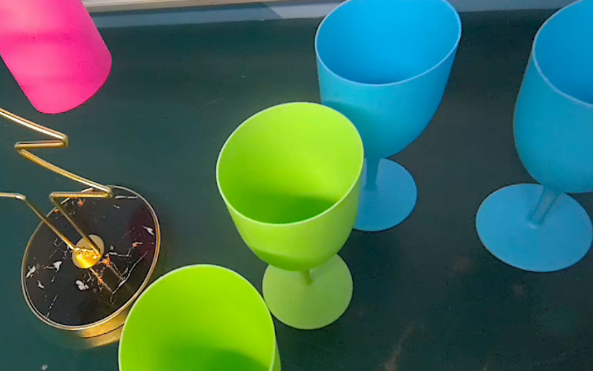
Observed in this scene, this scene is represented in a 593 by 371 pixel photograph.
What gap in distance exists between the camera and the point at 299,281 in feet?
1.358

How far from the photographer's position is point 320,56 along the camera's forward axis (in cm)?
34.4

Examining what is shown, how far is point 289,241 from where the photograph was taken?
10.86 inches

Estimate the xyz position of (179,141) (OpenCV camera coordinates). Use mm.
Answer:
(-135, -48, 527)

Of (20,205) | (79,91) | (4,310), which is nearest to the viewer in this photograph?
(79,91)

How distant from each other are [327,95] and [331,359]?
0.190 metres

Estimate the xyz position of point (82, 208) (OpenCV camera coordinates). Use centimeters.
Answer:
(-23.0, 2.1, 46.5)

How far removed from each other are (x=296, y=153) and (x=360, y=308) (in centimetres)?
14.7

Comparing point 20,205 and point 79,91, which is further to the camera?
point 20,205

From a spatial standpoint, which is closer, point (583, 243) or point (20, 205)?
point (583, 243)

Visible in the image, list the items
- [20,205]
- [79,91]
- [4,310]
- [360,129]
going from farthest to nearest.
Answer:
[20,205] → [4,310] → [79,91] → [360,129]

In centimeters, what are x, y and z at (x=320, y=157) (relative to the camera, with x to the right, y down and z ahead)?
(1.2, -1.6, 32.5)

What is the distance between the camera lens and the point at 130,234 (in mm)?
441

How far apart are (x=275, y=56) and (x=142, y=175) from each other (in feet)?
0.671

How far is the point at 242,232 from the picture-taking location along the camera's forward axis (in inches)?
11.29

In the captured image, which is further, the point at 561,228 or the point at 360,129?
the point at 561,228

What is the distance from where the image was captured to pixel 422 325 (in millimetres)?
394

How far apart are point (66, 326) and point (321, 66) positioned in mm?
302

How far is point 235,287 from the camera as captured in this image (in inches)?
9.98

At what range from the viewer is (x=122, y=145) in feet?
1.748

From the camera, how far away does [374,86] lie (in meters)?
0.311

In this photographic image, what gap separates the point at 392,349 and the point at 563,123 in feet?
0.590

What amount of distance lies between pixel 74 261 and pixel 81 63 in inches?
7.20
